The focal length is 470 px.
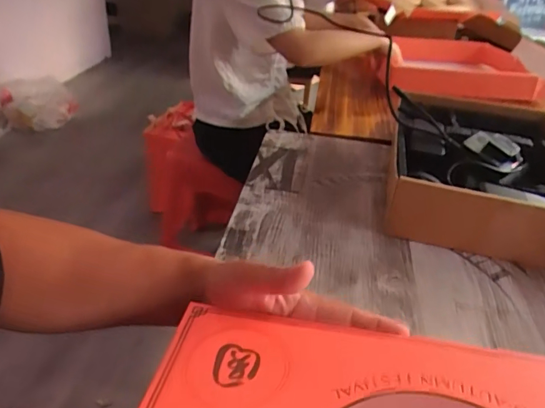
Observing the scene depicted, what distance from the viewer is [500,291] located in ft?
1.75

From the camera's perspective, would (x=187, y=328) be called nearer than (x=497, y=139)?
Yes

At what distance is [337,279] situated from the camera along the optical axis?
1.755 feet

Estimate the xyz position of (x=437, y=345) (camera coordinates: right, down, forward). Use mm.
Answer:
(120, 103, 336)

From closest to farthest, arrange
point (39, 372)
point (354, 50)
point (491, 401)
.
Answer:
point (491, 401) < point (354, 50) < point (39, 372)

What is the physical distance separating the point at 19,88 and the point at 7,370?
173.4 centimetres

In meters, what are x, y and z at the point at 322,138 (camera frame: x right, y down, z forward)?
(0.094, -0.123, 0.879)

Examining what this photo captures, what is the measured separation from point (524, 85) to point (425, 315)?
0.92 metres

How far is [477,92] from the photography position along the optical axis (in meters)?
1.19

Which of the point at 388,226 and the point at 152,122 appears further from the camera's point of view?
the point at 152,122

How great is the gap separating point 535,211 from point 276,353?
1.246 feet

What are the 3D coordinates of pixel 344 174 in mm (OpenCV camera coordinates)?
(115, -46, 744)

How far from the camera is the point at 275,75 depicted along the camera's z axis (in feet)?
4.65

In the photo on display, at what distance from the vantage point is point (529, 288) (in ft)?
1.77

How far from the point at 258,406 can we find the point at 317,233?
32.5cm

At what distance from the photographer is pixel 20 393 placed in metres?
1.17

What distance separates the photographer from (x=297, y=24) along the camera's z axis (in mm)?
1104

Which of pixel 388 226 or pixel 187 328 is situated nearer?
pixel 187 328

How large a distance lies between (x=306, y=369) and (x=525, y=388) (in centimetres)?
14.5

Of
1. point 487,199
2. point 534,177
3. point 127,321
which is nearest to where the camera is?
point 127,321

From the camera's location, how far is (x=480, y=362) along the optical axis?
1.051ft

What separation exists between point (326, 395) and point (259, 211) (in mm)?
354

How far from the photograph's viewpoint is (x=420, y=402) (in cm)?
29.4
